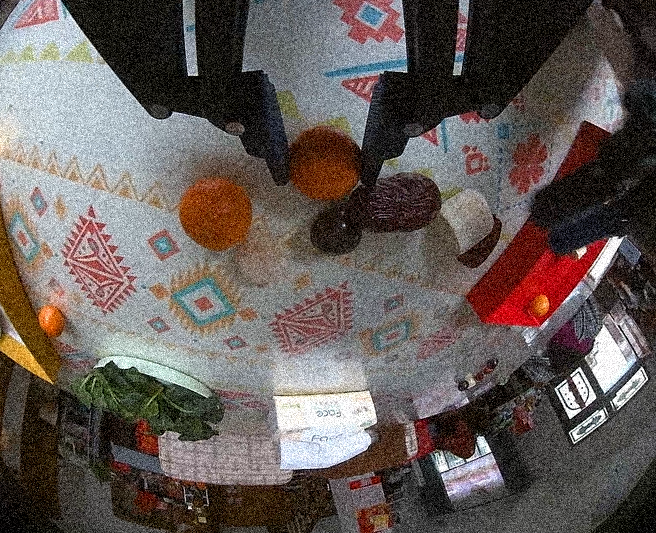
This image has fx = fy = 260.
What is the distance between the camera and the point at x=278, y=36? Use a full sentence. From the viewpoint of this photo, the point at x=278, y=36 is 8.0 cm away.
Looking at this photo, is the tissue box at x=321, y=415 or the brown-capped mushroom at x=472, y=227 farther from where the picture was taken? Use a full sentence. Depth comparison of the tissue box at x=321, y=415 and the brown-capped mushroom at x=472, y=227: the farther is the tissue box.
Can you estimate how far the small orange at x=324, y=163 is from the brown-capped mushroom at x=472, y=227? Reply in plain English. Straight-line distance, the brown-capped mushroom at x=472, y=227 to the small orange at x=324, y=163: 9.9 cm.
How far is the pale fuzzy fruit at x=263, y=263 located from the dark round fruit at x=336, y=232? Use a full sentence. A straight line from the pale fuzzy fruit at x=263, y=263 to the dark round fruit at x=336, y=232 would be 4.3 cm long.
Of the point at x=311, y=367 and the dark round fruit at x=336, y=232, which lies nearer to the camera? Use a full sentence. Looking at the point at x=311, y=367 and the dark round fruit at x=336, y=232, what sits nearer the lens is the dark round fruit at x=336, y=232.
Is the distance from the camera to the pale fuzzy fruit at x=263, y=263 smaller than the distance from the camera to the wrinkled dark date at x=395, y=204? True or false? False
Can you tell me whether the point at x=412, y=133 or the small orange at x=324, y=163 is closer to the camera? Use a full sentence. Depth-wise, of the point at x=412, y=133 and the small orange at x=324, y=163, the nearer is the point at x=412, y=133.
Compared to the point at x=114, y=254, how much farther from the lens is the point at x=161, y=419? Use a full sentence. The depth of the point at x=161, y=419 minus the depth of the point at x=114, y=254 comes out to 7.7 cm.
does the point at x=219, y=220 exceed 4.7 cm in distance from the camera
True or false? True
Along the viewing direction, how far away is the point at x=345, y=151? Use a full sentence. The camera depth at the point at x=345, y=151 is 10.0 cm.
